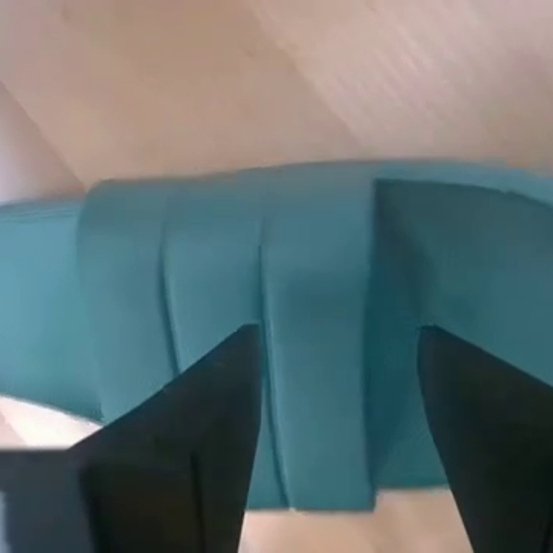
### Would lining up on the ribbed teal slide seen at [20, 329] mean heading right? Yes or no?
No.

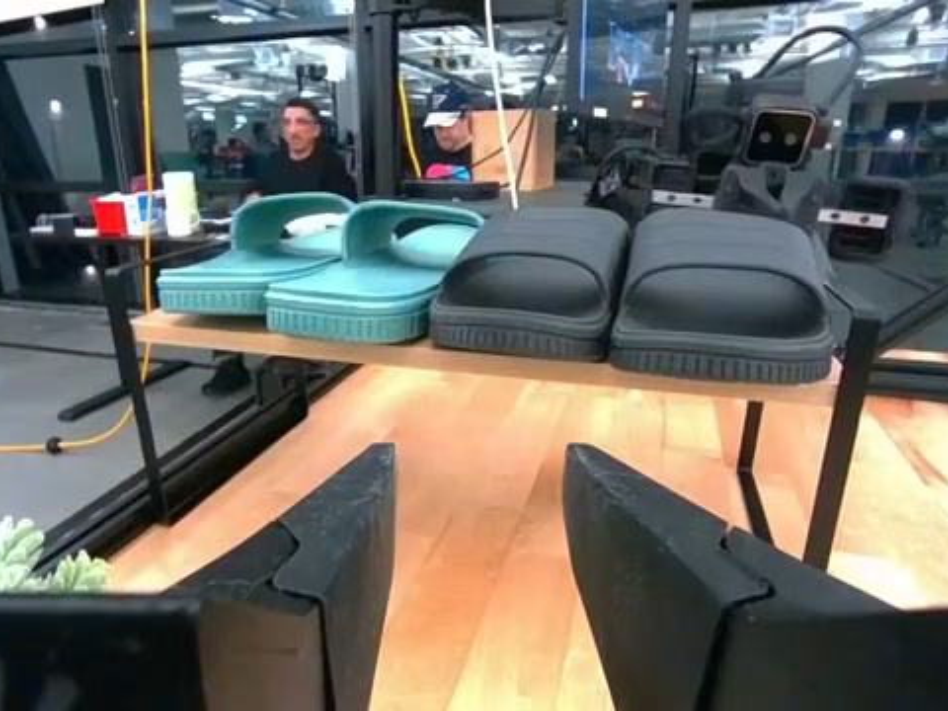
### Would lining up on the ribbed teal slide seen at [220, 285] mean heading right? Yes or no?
No.

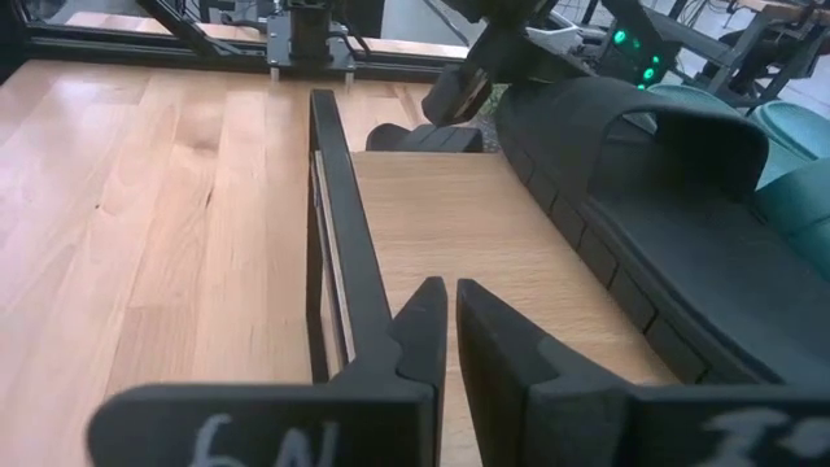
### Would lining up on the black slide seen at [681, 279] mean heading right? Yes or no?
Yes.

